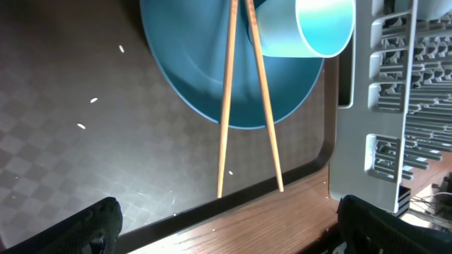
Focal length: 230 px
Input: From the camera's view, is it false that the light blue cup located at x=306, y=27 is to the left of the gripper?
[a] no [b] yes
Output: b
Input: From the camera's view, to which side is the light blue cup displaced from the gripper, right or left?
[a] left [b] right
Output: b
